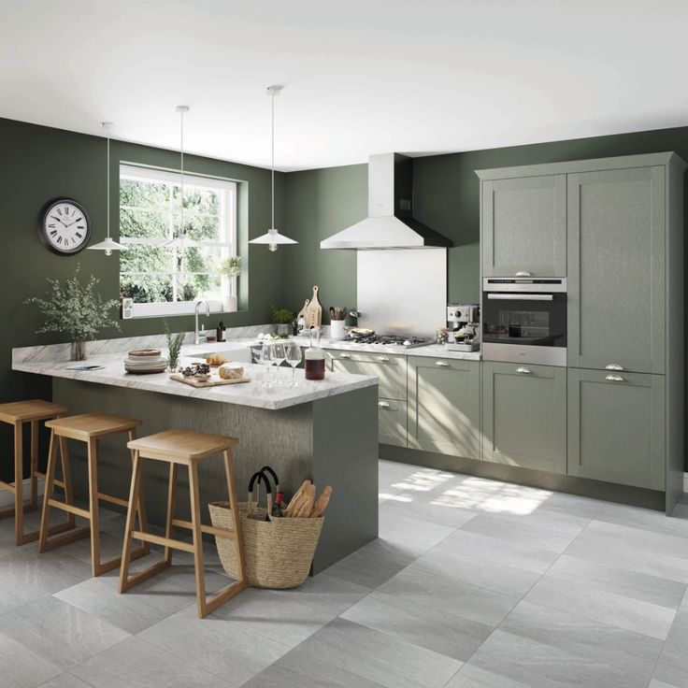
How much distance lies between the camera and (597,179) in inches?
171

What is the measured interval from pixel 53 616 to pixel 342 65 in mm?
2893

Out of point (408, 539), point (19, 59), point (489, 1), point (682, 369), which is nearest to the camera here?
point (489, 1)

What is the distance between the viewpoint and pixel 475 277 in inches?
217

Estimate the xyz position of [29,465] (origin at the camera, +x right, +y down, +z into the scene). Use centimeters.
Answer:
(-217, 84, 459)

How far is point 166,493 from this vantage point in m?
3.86

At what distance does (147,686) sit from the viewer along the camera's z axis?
2.40m

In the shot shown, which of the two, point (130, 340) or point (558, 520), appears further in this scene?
point (130, 340)

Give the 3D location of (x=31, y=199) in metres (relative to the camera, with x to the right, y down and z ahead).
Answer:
(-2.12, -0.98, 4.50)

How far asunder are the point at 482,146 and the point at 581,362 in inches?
75.8

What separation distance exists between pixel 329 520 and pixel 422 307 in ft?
9.16

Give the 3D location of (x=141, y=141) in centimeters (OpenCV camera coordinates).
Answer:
(-155, -155, 508)

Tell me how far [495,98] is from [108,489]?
3.38 m

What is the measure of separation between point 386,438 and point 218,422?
2.06 meters

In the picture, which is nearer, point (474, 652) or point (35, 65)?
point (474, 652)

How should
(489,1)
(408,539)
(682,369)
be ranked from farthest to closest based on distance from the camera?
(682,369)
(408,539)
(489,1)

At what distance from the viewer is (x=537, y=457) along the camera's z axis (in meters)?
4.71

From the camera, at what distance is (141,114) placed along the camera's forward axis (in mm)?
4238

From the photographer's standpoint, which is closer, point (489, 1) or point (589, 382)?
point (489, 1)

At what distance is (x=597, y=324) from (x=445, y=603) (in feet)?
7.41

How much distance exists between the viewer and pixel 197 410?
3779 mm

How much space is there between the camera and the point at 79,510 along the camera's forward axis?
11.3 feet

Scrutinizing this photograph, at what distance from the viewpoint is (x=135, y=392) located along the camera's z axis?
13.3ft
